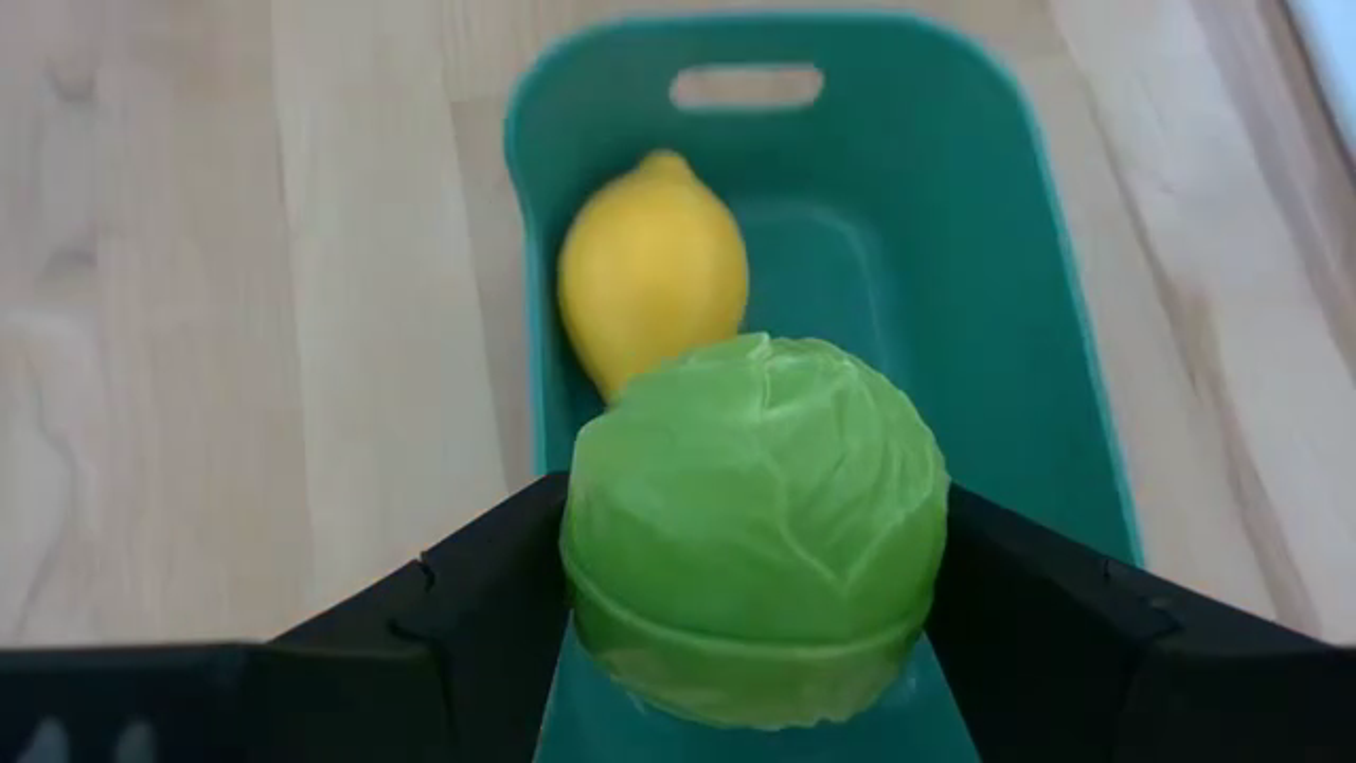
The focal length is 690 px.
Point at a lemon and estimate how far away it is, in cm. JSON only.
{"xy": [651, 255], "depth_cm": 14.3}
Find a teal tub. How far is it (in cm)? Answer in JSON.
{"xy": [882, 181], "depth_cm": 17.2}
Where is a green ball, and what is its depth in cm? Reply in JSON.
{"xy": [755, 528], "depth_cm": 7.0}
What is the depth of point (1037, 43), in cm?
21.0
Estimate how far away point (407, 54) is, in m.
0.195
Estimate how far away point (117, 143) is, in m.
0.182
